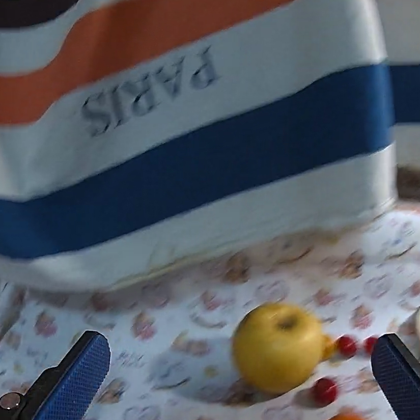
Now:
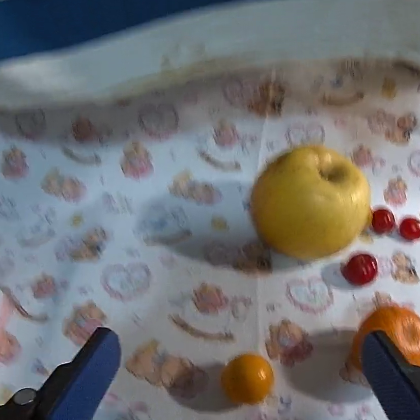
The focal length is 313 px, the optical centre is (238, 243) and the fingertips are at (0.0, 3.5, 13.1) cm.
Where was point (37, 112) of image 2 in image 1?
[62, 293]
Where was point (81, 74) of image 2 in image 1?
[93, 269]
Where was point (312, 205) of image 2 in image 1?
[271, 350]
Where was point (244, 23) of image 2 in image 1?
[200, 226]
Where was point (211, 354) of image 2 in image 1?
out of view
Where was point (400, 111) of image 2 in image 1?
[346, 252]
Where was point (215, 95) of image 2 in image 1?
[195, 271]
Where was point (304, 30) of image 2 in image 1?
[242, 223]
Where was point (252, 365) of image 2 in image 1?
out of view
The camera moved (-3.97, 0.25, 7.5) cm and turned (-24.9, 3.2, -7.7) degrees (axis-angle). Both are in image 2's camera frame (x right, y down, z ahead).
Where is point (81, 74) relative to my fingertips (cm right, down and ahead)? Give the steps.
Match in image 1: (93, 269)
Lens distortion: too large to triangulate
Depth ≈ 15.6 cm
Right of the camera ≈ -9.8 cm
Down from the camera ≈ -10.5 cm
Offset = (right, down, depth) - fingertips = (-9.8, -10.5, 15.6) - (0.0, 3.5, 13.1) = (-9.8, -14.0, 2.5) cm
Between the fingers? no
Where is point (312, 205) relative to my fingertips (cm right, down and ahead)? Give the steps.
Match in image 1: (271, 350)
Lens distortion: small
With the camera's turn undone = (271, 350) rotated by (24.9, -3.2, 7.7) degrees = (247, 212)
Parallax in x = 247 - 312 = -65 px
Pixels from centre = 247 - 238 = 9 px
Depth = (focal length · move right - pixels from centre · move ahead) / parallax = (313 · (-3.97) - 9 · 7.5) / (-65) = (-1242.61 - 67.5) / (-65) = -1310.11 / (-65) = 20.2 cm
Right of the camera = (x - centre x) · depth / focal length = (312 - 238) · 20.2 / 313 = 4.8 cm
Down from the camera = (y - centre y) · depth / focal length = (205 - 243) · 20.2 / 313 = -2.5 cm
Offset = (right, down, depth) - fingertips = (4.8, -2.5, 20.2) - (0.0, 3.5, 13.1) = (4.8, -6.0, 7.1) cm
Between the fingers? no
